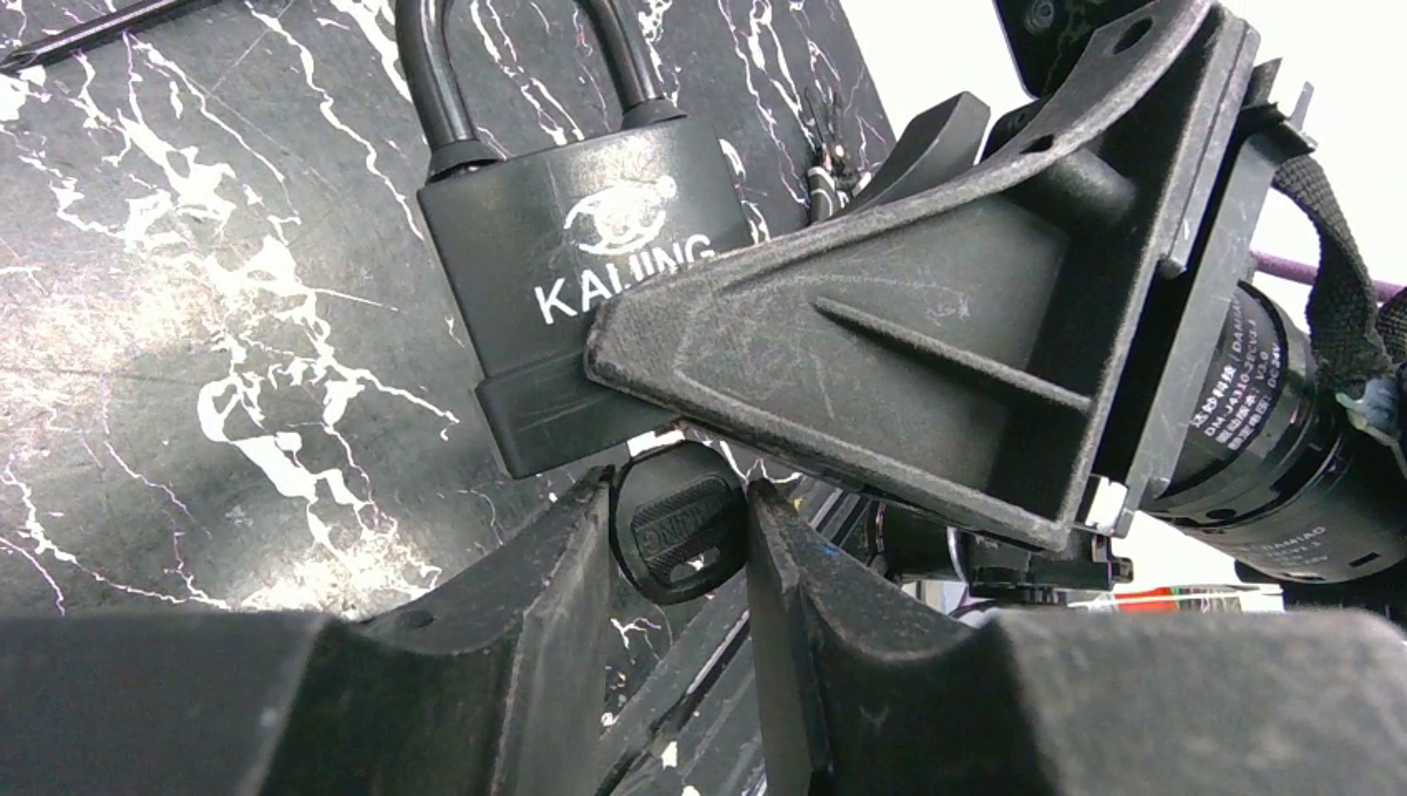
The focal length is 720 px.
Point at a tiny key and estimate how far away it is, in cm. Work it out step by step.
Pixel: (672, 534)
Endpoints: (655, 450), (701, 596)
Apparent size = √((701 - 655)² + (596 - 450)²) = 153 px
True size ≈ 2.6 cm
Distance from the camera = focal length × true size / apparent size = 720 × 2.6 / 153 = 12.2 cm
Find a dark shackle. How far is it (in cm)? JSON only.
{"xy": [435, 80], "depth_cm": 11.1}
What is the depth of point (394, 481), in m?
0.28
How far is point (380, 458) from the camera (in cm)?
27.4
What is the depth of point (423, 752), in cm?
4.5
